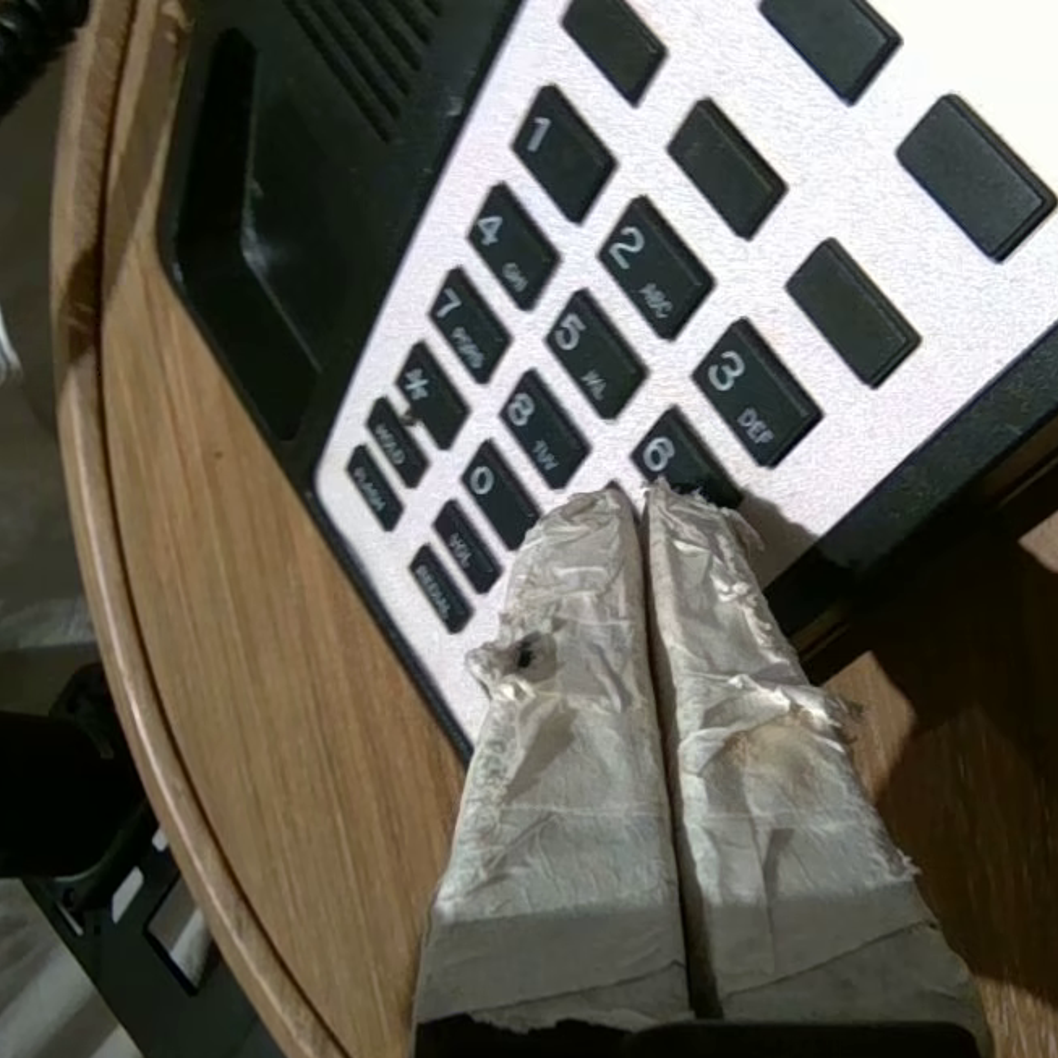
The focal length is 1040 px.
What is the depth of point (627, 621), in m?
0.095
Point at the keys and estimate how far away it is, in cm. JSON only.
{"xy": [574, 347], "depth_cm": 13.5}
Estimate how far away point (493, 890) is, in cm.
7.1
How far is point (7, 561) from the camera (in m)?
0.575
